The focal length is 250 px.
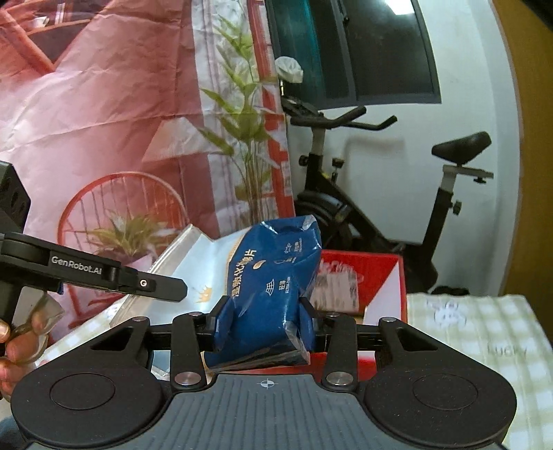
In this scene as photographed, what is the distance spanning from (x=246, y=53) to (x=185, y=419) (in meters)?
1.07

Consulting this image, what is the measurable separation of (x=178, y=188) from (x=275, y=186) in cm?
42.4

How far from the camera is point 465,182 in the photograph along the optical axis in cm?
87.5

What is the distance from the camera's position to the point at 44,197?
0.46 m

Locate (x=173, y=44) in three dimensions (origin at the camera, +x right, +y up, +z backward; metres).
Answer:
(-0.285, 0.620, -0.599)

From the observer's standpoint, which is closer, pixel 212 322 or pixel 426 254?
pixel 212 322

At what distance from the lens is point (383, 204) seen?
1.20 m

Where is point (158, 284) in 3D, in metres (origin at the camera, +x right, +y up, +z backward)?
(-0.069, -0.027, -0.159)

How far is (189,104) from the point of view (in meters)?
0.70

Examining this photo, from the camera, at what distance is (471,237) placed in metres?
0.92

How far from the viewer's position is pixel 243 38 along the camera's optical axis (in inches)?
30.22

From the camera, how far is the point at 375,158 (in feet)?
3.78

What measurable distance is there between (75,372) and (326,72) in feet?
5.57

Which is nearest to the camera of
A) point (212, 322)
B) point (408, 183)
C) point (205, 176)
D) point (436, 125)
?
point (212, 322)

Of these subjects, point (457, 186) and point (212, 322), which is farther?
point (457, 186)

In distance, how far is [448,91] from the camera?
2.551 feet

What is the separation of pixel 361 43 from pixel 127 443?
5.358ft

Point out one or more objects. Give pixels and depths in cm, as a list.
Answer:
- red box [386, 277]: 38.4 cm
- pink printed backdrop [103, 121]: 52.7 cm
